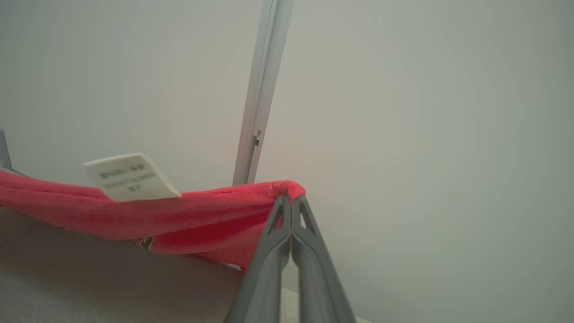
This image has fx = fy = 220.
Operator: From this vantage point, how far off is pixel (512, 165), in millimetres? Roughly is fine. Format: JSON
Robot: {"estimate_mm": 354}
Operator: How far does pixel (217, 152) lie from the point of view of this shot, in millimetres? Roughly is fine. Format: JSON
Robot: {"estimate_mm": 538}
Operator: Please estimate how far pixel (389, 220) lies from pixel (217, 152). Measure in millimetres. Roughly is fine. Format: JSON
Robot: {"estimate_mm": 417}
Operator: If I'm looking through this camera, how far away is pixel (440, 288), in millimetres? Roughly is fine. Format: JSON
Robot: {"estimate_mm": 444}
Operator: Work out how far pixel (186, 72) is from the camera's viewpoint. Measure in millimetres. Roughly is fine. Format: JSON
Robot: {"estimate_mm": 503}
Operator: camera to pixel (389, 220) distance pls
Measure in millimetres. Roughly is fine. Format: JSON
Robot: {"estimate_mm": 443}
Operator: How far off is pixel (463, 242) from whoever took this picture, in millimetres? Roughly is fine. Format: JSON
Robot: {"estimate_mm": 409}
